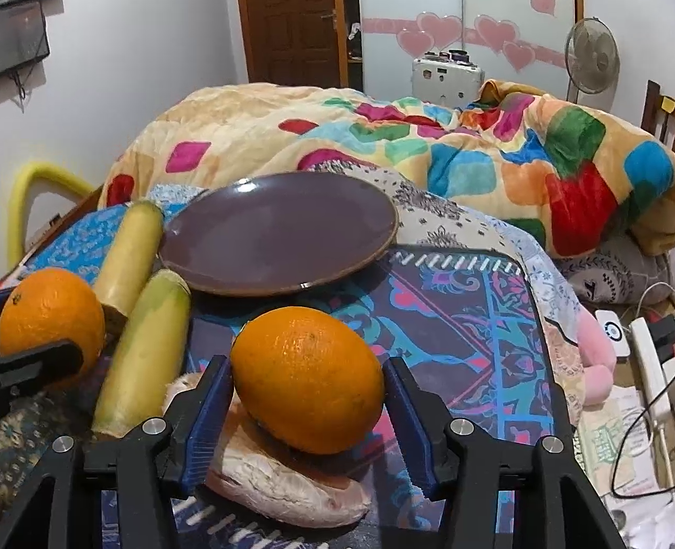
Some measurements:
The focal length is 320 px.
Which is nearer in depth, the surface at column 547, row 227 or the pale tuber located at column 283, row 483? Answer: the pale tuber located at column 283, row 483
Straight-line distance, the plate located at column 278, row 231 to the pale tuber located at column 283, row 483, in cm? Answer: 21.1 cm
Kindly provide the distance between the surface at column 547, row 227 and the surface at column 488, row 262. Give it in cm. Answer: 29.3 cm
